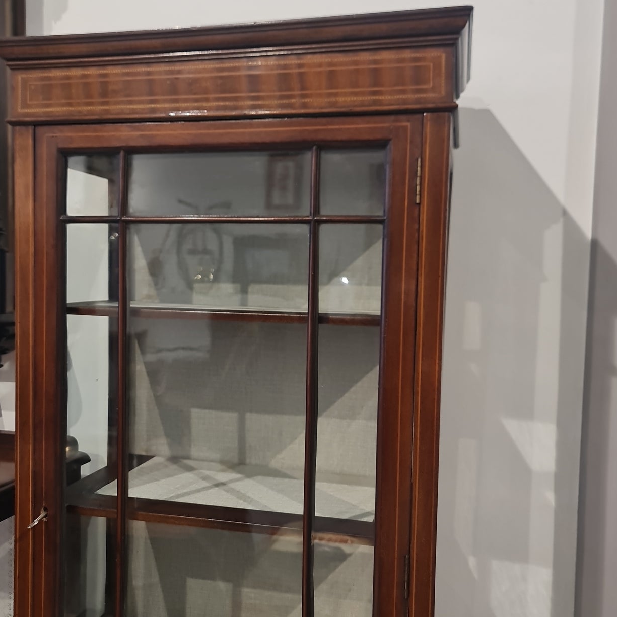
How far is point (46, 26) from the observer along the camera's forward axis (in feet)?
3.31

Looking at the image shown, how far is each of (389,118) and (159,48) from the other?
0.27 metres

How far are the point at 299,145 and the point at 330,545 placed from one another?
452 mm

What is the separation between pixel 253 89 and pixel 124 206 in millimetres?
203

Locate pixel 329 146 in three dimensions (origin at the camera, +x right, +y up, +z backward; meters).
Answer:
(0.02, 0.18, -0.63)

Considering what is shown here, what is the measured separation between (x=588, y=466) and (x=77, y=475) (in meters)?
0.71

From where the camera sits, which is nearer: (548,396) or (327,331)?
(327,331)

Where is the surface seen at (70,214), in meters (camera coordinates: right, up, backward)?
(-0.29, 0.11, -0.69)

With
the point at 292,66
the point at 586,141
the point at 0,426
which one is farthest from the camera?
the point at 0,426

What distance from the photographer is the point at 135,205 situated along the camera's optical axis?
2.23 feet

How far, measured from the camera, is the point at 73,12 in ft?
3.29

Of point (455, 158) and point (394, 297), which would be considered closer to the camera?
point (394, 297)

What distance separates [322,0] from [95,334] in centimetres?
64

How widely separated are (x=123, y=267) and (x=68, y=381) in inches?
6.3

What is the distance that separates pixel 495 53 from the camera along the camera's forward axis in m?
0.88

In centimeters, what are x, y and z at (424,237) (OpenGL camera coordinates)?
(12, 7, -61)

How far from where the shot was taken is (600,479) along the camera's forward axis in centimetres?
82

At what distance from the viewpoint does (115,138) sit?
663 millimetres

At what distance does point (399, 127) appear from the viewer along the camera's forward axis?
606 mm

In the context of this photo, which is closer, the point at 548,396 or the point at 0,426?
the point at 548,396

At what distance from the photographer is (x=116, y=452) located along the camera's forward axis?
2.30 ft

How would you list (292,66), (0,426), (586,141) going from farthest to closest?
(0,426) > (586,141) > (292,66)

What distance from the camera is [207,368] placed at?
2.33 feet
